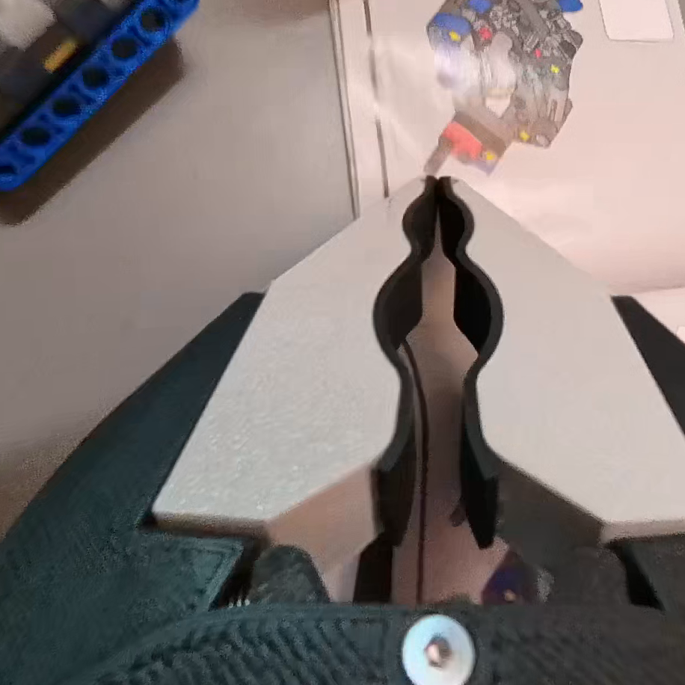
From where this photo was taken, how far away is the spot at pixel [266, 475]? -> 0.074 m.
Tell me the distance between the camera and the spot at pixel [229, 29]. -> 0.143 m.
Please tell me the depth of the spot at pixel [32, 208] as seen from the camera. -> 0.139 m.
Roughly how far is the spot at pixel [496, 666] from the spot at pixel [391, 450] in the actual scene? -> 0.026 m.
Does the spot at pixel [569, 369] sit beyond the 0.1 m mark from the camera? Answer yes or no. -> No.
